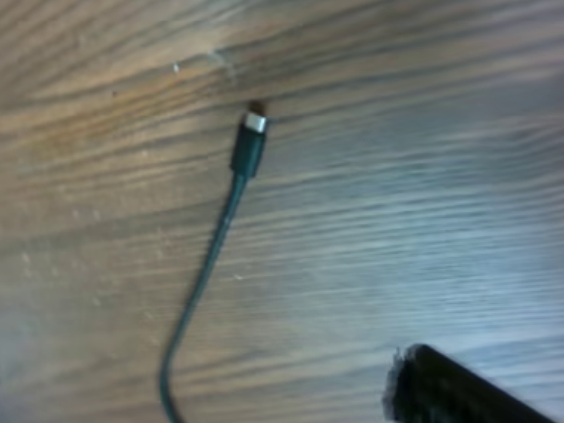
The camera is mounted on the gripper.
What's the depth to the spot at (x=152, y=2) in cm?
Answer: ~18.2 cm
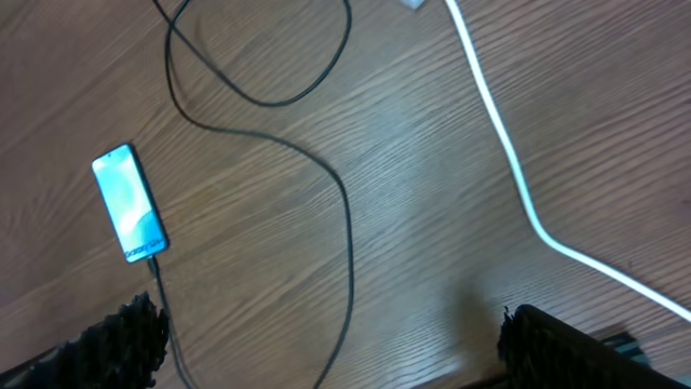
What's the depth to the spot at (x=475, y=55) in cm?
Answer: ~37.2 cm
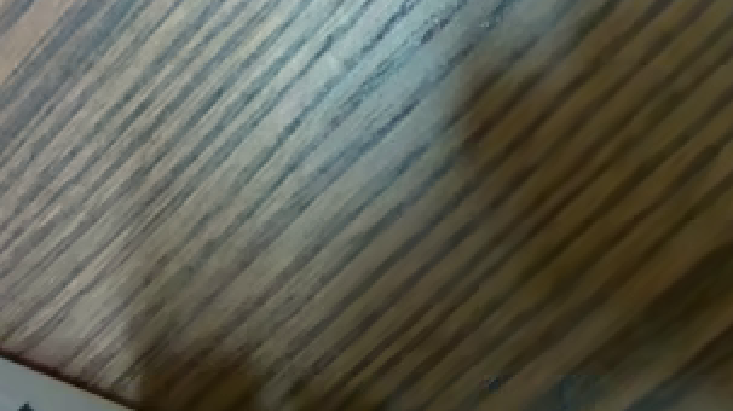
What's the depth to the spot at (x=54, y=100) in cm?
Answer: ~12.0 cm
